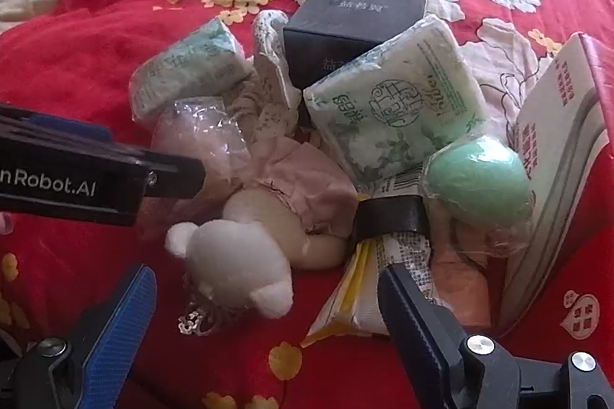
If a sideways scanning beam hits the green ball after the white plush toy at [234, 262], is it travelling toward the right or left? right
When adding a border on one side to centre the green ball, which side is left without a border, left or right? left
